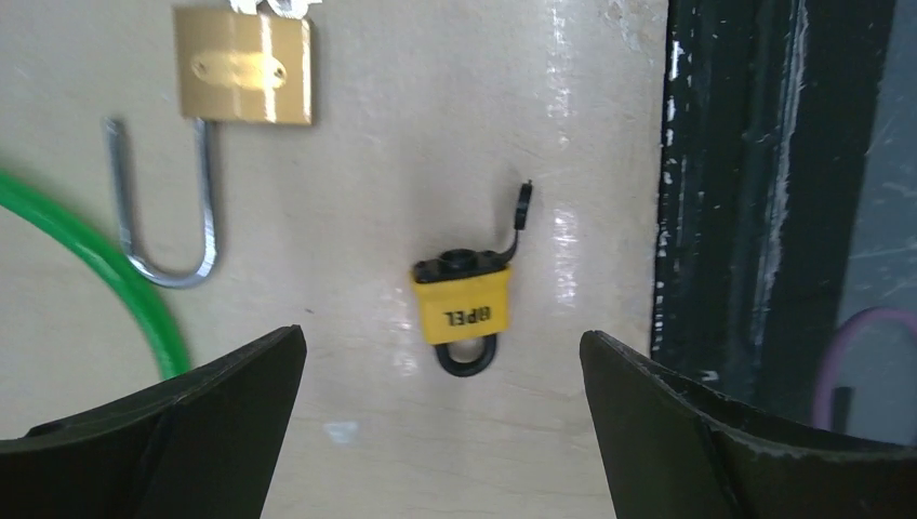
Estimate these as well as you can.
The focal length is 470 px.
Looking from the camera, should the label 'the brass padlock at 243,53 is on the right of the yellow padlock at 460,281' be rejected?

yes

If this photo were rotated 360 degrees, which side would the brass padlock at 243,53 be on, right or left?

left

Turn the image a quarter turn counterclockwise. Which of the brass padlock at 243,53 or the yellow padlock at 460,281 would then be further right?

the yellow padlock

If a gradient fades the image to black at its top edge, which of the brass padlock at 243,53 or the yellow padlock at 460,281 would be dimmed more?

the brass padlock

